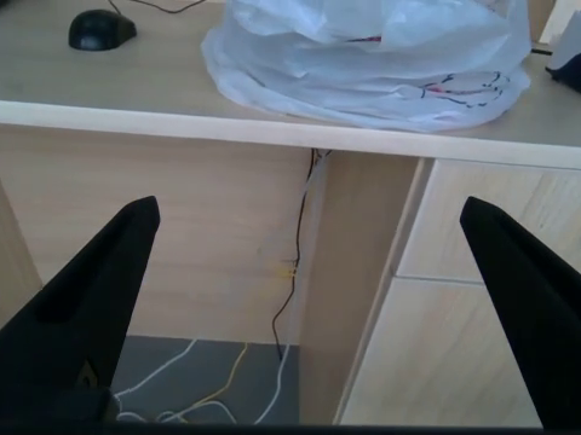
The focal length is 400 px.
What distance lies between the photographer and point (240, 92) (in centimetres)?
30.6

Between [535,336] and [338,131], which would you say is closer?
[535,336]

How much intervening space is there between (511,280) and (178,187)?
2.720 ft

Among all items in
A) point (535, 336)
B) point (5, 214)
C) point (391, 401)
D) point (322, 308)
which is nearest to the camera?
point (535, 336)

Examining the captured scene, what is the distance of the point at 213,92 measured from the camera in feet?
1.087

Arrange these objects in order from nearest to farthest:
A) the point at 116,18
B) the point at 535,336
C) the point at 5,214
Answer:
1. the point at 535,336
2. the point at 116,18
3. the point at 5,214

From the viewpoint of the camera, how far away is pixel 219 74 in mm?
318

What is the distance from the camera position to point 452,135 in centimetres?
29.8

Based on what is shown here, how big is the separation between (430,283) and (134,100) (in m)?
0.326

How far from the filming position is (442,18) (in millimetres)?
226

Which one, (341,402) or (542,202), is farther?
(341,402)

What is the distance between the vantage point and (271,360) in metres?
1.133

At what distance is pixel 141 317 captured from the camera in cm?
115.8

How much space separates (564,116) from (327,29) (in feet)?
0.859

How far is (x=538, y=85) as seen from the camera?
1.354 feet

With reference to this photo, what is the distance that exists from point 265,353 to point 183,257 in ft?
1.272

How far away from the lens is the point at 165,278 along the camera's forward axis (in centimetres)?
104.9

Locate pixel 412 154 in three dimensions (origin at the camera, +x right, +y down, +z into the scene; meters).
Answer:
(0.093, -0.049, 0.304)

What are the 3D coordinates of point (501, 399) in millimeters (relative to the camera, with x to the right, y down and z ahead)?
(289, 250, 535)

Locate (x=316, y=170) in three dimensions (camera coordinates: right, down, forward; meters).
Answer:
(0.049, -0.094, 0.798)

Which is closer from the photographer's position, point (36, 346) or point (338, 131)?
point (36, 346)

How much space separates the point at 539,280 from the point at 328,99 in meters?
0.214

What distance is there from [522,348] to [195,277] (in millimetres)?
1001
